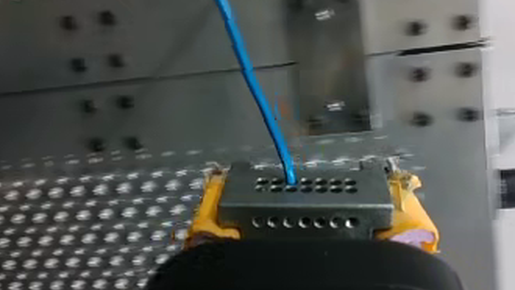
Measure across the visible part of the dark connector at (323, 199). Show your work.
Real span ≈ 4.4 cm
Endpoints: (218, 202), (390, 198)
Apparent span = √((390 − 218)² + (202 − 198)²) = 172 px
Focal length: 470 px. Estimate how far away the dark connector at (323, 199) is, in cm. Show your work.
Depth = focal length × real span ÷ apparent span = 470 × 4.4 ÷ 172 = 12.0 cm
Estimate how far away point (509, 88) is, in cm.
34.8
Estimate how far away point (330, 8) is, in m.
0.313
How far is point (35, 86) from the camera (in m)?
0.363
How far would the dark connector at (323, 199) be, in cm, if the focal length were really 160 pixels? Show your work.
Depth = focal length × real span ÷ apparent span = 160 × 4.4 ÷ 172 = 4.1 cm
